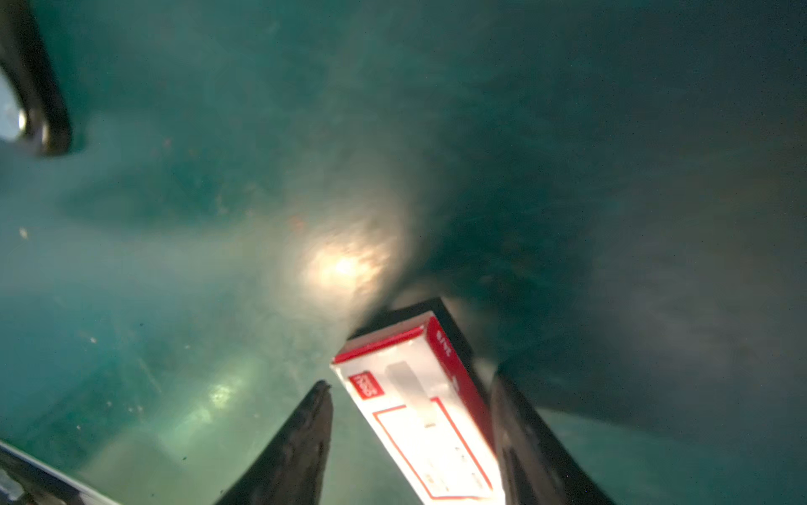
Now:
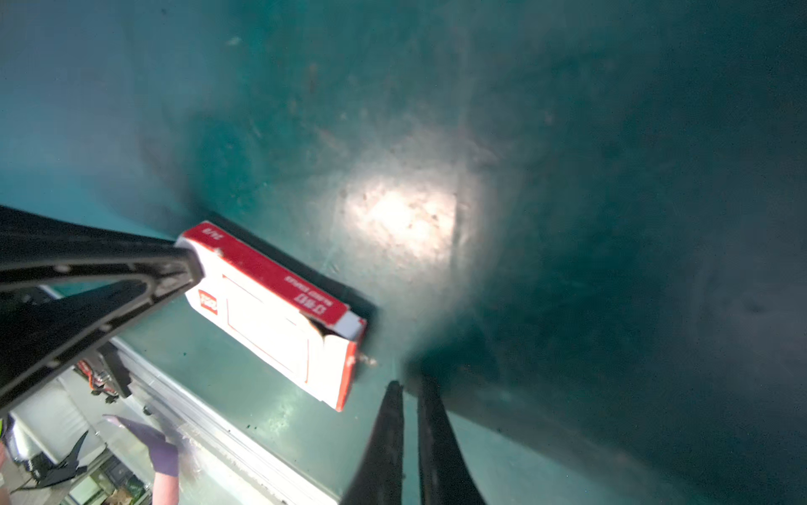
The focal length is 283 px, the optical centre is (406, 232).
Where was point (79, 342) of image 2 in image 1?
moved
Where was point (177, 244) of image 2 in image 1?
moved
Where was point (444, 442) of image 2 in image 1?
on the gripper
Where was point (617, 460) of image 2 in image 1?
out of view
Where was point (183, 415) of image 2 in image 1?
out of view
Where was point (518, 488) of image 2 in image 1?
out of view
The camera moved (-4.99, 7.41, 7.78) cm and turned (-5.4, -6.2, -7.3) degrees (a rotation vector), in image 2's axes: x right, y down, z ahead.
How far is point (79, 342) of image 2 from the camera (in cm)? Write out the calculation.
Match in image 1: it moved, so can't triangulate
Depth ≈ 10.1 cm
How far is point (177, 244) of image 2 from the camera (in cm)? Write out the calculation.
Match in image 1: it moved, so can't triangulate
Depth ≈ 10.6 cm
